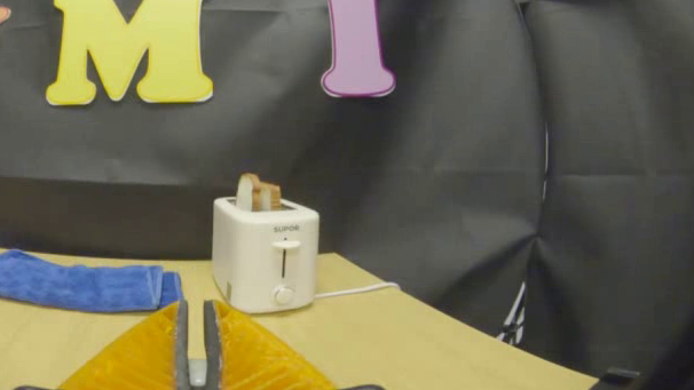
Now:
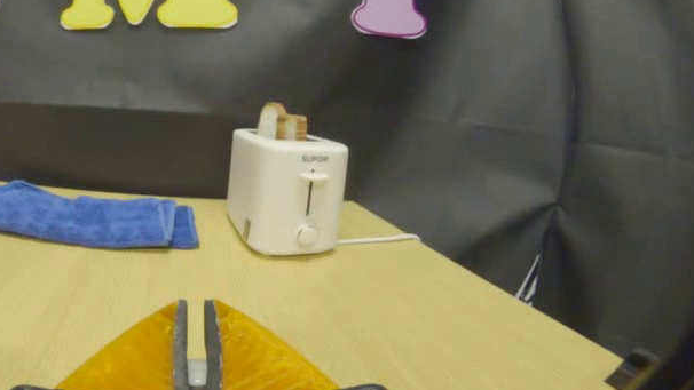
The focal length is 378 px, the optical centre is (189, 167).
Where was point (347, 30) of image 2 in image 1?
[318, 94]
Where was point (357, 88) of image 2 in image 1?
[331, 148]
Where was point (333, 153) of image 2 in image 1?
[304, 222]
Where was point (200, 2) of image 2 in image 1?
[177, 77]
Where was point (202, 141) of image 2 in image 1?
[185, 208]
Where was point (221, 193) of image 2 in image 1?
[206, 256]
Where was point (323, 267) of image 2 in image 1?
[301, 321]
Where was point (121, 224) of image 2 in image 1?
[113, 291]
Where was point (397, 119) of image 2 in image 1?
[372, 174]
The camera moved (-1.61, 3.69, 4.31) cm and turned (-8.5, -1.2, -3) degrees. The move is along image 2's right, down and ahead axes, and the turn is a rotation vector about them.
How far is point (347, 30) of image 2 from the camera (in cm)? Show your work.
Match in image 1: (318, 94)
Lens distortion: too large to triangulate
Estimated depth ~ 61.3 cm
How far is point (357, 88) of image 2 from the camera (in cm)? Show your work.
Match in image 1: (331, 148)
Lens distortion: too large to triangulate
Estimated depth ~ 64.4 cm
